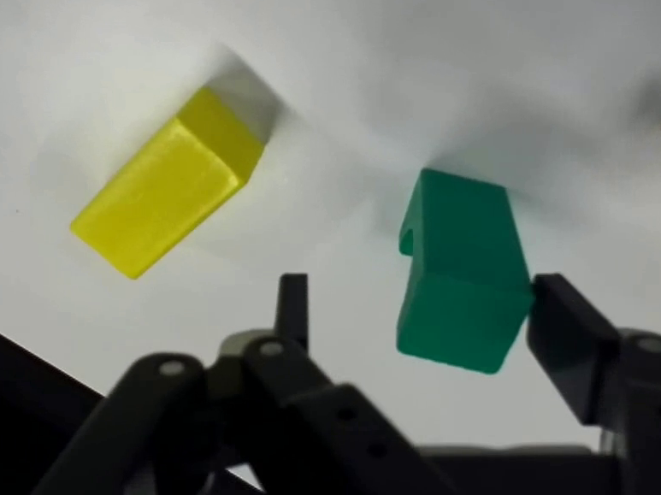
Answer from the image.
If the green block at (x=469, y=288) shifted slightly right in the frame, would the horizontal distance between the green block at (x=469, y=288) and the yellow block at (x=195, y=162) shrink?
no
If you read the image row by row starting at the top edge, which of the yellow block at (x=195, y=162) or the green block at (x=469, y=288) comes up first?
the yellow block
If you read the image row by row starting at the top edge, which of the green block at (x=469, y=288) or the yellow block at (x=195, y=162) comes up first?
the yellow block
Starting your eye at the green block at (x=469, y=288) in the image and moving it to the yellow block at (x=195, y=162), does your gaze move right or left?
left
